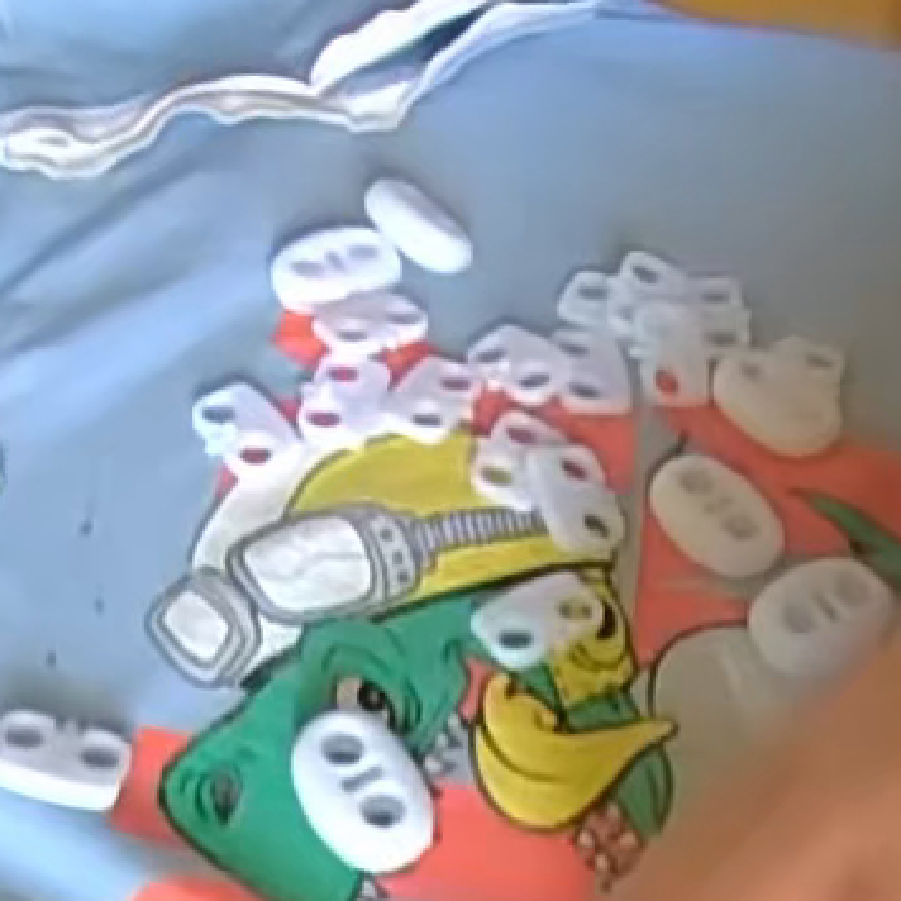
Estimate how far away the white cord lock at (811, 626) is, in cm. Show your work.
Edge pixels: (758, 655), (877, 575)
Actual size ≈ 2.1 cm
Size in pixels = √((877 − 758)² + (655 − 575)²) = 143 px
Focal length ≈ 1650 px
Depth = focal length × actual size ÷ size in pixels = 1650 × 2.1 ÷ 143 = 24.2 cm
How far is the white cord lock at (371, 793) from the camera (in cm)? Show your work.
Edge pixels: (364, 711), (365, 877)
Actual size ≈ 2.2 cm
Size in pixels = √((365 − 364)² + (877 − 711)²) = 166 px
Depth = focal length × actual size ÷ size in pixels = 1650 × 2.2 ÷ 166 = 21.9 cm
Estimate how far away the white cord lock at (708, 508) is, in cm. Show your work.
Edge pixels: (662, 463), (770, 571)
Actual size ≈ 2.3 cm
Size in pixels = √((770 − 662)² + (571 − 463)²) = 153 px
Depth = focal length × actual size ÷ size in pixels = 1650 × 2.3 ÷ 153 = 24.8 cm
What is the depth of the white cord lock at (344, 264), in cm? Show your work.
Edge pixels: (272, 288), (393, 249)
Actual size ≈ 2.1 cm
Size in pixels = √((393 − 272)² + (288 − 249)²) = 127 px
Depth = focal length × actual size ÷ size in pixels = 1650 × 2.1 ÷ 127 = 27.3 cm
